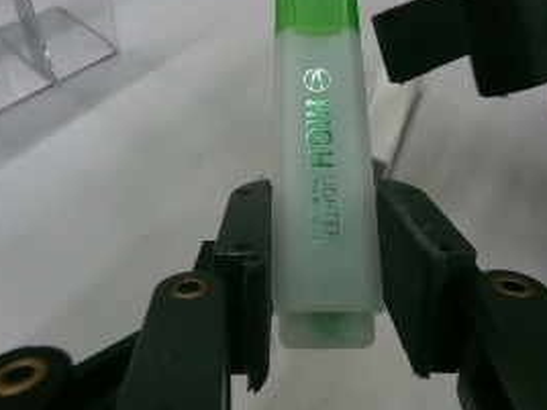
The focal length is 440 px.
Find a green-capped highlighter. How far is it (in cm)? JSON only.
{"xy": [325, 145], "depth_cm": 9.0}
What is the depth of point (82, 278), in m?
0.17
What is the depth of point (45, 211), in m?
0.18
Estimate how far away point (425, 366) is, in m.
0.08
